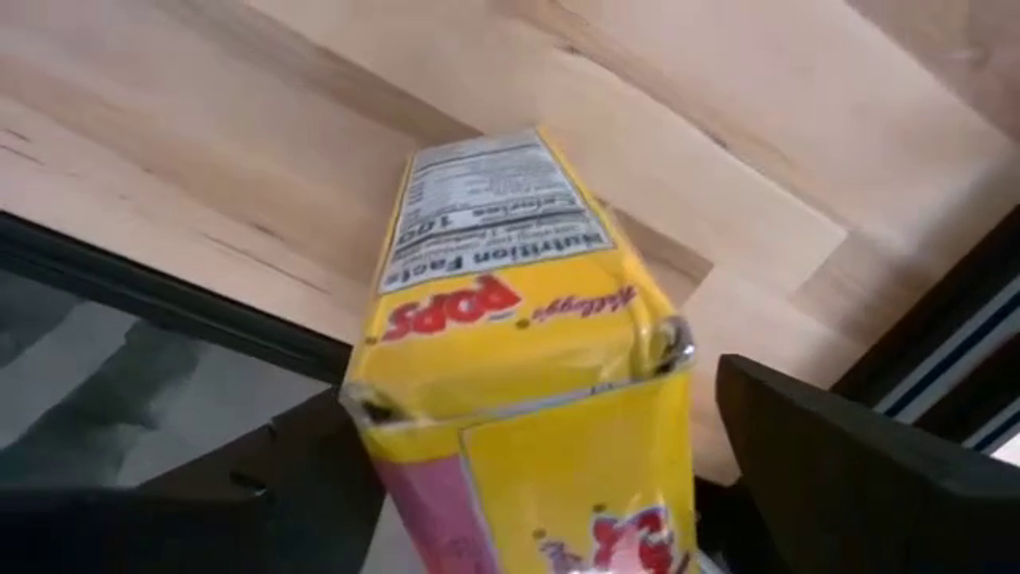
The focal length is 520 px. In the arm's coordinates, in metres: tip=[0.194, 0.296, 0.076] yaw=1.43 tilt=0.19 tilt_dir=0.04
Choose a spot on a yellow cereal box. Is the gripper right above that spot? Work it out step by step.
Yellow cereal box: pixel (515, 388)
Where the gripper would land: (543, 215)
Offset right in the picture ≈ -0.013 m
Offset up in the picture ≈ 0.033 m, ignoring height (the point only appears below the landing spot because of the viewpoint)
Picture right, in the arm's axes = (cos(yaw), sin(yaw)) = (cos(1.43), sin(1.43)) = (0.140, 0.990)
Picture up, in the arm's axes = (-sin(yaw), cos(yaw)) = (-0.990, 0.140)
Move = offset right · picture right + offset up · picture up = -0.013 · (0.140, 0.990) + 0.033 · (-0.990, 0.140) = (-0.034, -0.008) m
New position = tip + move = (0.194, 0.296) + (-0.034, -0.008) = (0.160, 0.288) m
Length of the move = √((-0.034)² + (-0.008)²) = 0.035 m
Lined up (within 0.02 m)? 0.035 ≥ 0.02, so no
